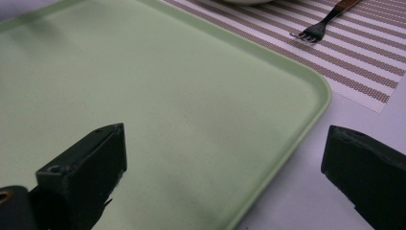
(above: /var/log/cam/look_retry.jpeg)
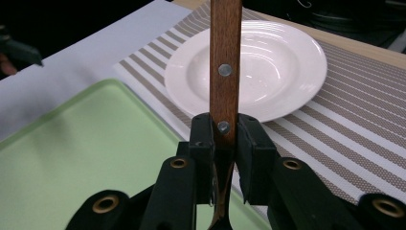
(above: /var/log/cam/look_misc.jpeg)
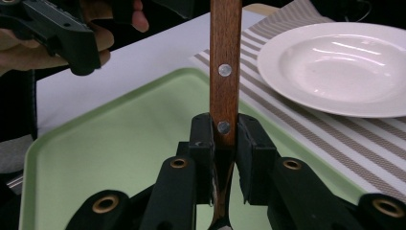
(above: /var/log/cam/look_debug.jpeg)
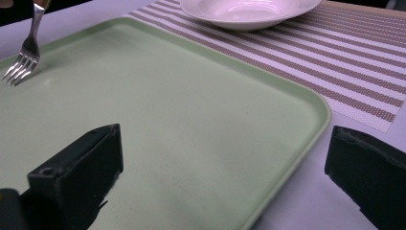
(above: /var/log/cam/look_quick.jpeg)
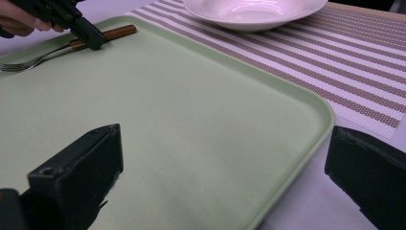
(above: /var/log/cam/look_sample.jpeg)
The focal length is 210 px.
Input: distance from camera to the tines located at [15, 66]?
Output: 28.6cm
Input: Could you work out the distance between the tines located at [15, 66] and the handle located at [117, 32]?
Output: 14.6cm
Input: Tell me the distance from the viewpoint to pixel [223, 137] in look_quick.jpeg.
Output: 17.1cm
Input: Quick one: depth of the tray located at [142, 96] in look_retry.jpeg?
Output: 19.5cm
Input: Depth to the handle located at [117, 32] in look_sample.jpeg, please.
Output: 31.8cm
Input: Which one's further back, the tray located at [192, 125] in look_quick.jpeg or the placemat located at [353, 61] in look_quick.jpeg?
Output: the placemat
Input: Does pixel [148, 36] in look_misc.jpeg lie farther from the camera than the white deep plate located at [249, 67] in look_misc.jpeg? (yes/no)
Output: yes
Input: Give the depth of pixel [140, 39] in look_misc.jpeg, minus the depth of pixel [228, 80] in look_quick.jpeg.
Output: 21.3cm
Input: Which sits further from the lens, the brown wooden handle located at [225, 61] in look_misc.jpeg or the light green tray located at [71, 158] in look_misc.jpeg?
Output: the light green tray
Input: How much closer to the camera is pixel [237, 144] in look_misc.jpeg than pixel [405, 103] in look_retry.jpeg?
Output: 8.3cm
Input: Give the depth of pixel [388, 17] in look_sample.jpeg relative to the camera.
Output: 29.9cm
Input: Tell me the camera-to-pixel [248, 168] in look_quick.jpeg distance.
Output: 15.0cm
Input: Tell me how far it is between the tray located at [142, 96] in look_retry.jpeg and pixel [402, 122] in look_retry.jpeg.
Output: 21.6cm
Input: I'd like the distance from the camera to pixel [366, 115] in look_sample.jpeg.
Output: 17.6cm
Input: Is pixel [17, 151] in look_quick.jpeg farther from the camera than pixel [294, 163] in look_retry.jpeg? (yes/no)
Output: yes
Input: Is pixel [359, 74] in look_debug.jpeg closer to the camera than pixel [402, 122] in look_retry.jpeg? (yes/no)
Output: no
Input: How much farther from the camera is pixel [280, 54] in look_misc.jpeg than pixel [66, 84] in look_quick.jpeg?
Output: 4.3cm
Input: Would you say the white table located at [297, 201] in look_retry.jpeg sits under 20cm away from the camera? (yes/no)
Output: yes
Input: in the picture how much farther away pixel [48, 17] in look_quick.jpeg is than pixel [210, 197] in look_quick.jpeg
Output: 31.0cm
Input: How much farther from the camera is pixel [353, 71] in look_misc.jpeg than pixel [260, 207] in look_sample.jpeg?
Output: 14.8cm
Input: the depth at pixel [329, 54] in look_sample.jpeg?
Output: 24.5cm
